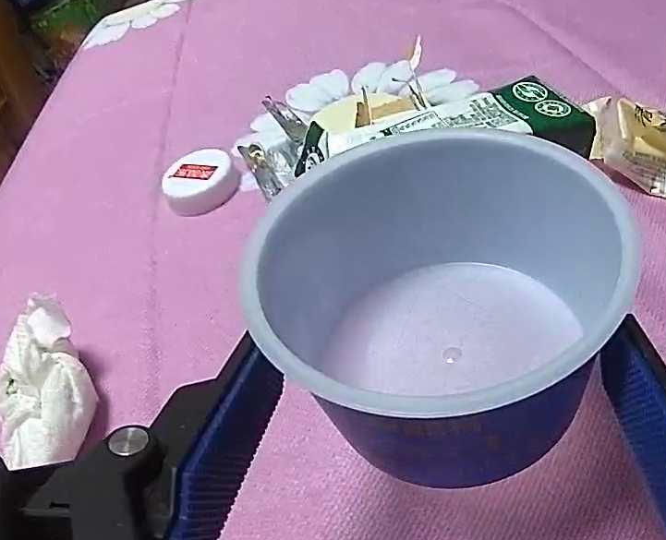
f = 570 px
The distance from the camera to the surface at (573, 366) comes out to nine centimetres.
Out of the crumpled tissue near (42, 393) and the lifted blue plastic cup near (442, 291), the one further from the camera is the crumpled tissue.
From the camera's viewpoint, the closer of the round cap near (199, 181) and the surface at (120, 417) is the surface at (120, 417).
